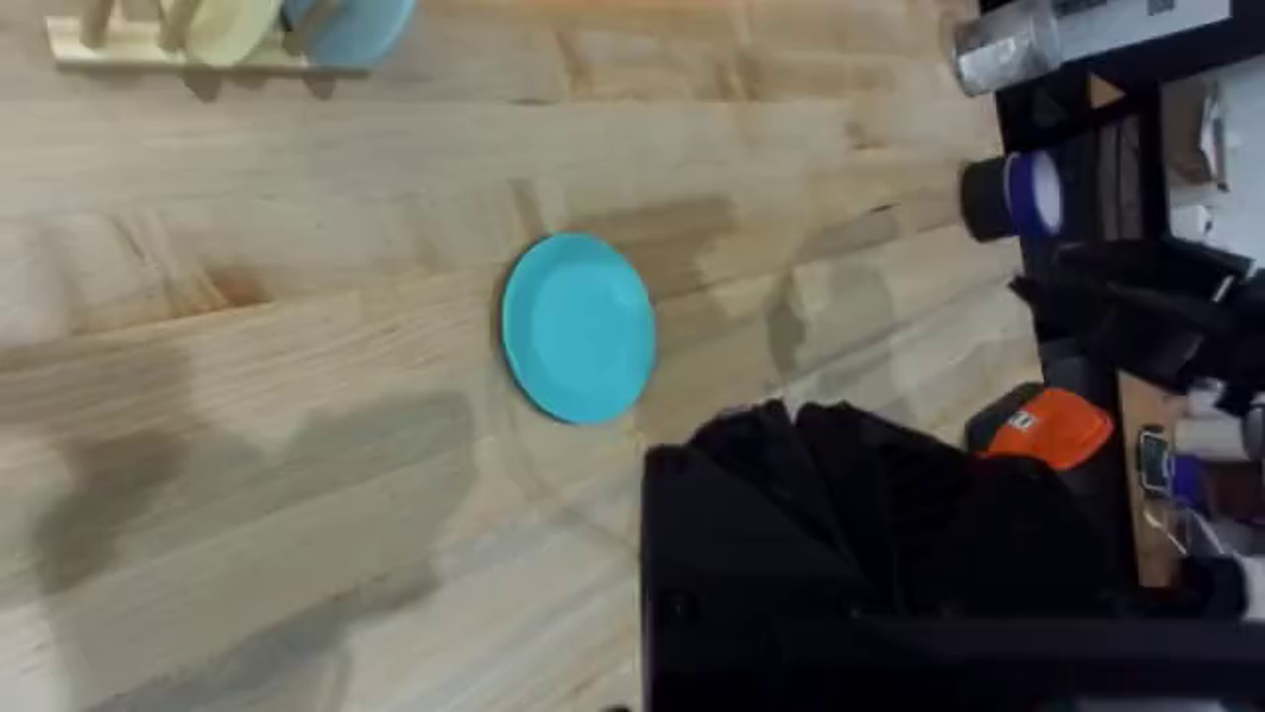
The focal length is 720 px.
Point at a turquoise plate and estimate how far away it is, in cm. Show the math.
Location: (578, 313)
Edge pixels: (579, 234), (579, 422)
Size in the image = 422 − 234 = 188 px
Real size ≈ 11.4 cm
Depth = focal length × real size / size in the image = 720 × 11.4 / 188 = 43.7 cm
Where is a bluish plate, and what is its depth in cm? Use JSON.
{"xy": [352, 42], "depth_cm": 30.0}
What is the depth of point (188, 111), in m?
0.309
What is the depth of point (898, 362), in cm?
69.6
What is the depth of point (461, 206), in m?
0.392
